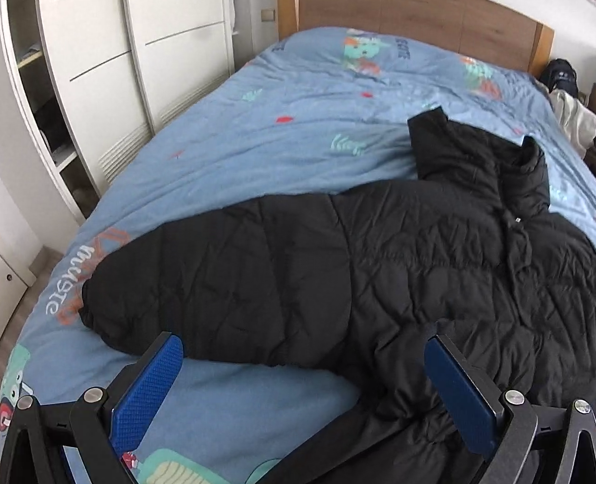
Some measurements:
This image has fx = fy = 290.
Input: Compared with the spot at pixel (91, 210), is the spot at pixel (154, 323) closer to the camera? (yes/no)
Output: yes
Input: As seen in the photo, which lies farther from the camera: the spot at pixel (260, 100) or the spot at pixel (207, 284)?
Output: spot at pixel (260, 100)
Input: The spot at pixel (284, 225): less than 70 centimeters from camera? (yes/no)
Output: yes
Input: I want to know how far the spot at pixel (338, 279) is from the camera. Report lengths in centimetres. Number only.
Output: 28.6
Input: How far are the spot at pixel (154, 323) and the spot at pixel (91, 210) from each other? Report lengths in centimetres. Number only.
Output: 82.3
Input: Tell me how far into the scene the spot at pixel (316, 157) sits, measured from the camera. Report lengths in centimetres. Number only.
Output: 50.9
